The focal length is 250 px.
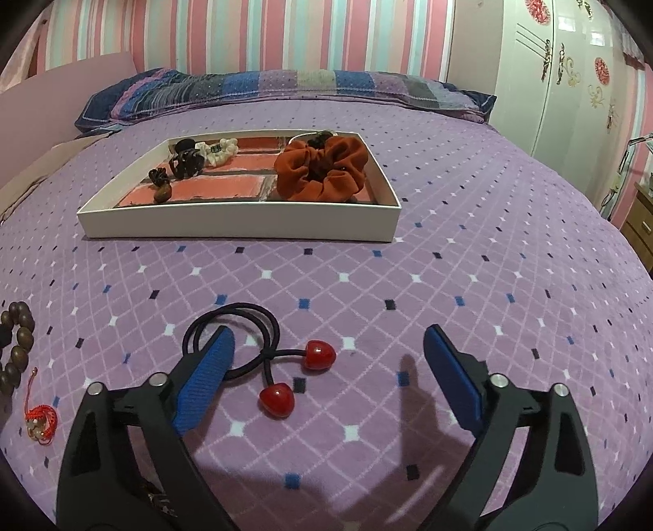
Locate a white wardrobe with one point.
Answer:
(563, 82)

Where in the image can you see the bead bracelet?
[16, 347]

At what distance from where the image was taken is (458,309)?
153 millimetres

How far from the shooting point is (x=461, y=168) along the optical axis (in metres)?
0.373

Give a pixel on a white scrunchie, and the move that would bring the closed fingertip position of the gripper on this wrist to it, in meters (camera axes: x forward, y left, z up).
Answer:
(216, 149), offset (0.191, 0.161, 0.198)

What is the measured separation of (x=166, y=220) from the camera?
7.18 inches

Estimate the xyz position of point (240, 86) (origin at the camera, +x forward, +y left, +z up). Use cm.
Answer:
(83.9, 36.1, 73.2)

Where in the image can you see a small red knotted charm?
[39, 421]

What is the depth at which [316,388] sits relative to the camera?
11.2cm

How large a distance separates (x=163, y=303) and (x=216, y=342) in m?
0.077

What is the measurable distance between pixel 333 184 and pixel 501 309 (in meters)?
0.179

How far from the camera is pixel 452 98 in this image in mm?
958

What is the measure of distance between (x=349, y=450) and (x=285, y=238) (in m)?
0.156

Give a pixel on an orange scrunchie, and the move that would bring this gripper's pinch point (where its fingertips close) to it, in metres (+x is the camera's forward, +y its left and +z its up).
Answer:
(318,172), offset (0.114, 0.008, 0.125)

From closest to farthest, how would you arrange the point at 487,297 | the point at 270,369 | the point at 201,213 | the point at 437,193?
the point at 270,369
the point at 487,297
the point at 201,213
the point at 437,193

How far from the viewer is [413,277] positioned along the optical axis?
0.175 m

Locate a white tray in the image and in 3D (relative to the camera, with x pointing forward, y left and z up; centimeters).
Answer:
(241, 223), at (18.8, 6.6, 2.9)

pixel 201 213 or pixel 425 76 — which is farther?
pixel 425 76

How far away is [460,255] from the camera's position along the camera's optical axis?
198 millimetres

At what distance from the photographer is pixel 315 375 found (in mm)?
117

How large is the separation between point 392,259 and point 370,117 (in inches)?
24.47

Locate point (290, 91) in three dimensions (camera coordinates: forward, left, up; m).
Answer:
(0.862, 0.144, 0.691)

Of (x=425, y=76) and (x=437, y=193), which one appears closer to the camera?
(x=437, y=193)
